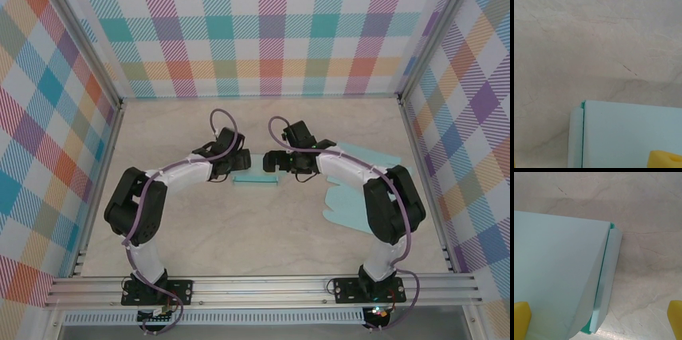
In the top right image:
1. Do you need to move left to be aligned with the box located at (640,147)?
No
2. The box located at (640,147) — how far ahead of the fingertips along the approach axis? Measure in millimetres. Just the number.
16
